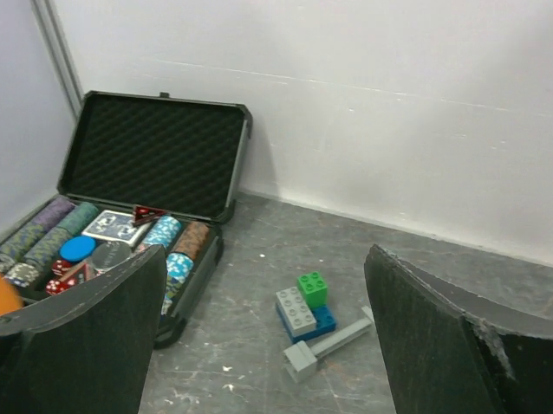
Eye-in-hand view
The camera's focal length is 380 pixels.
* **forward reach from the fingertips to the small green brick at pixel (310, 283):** 16.1 centimetres.
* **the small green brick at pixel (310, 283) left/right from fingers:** Right: 5.7 centimetres.
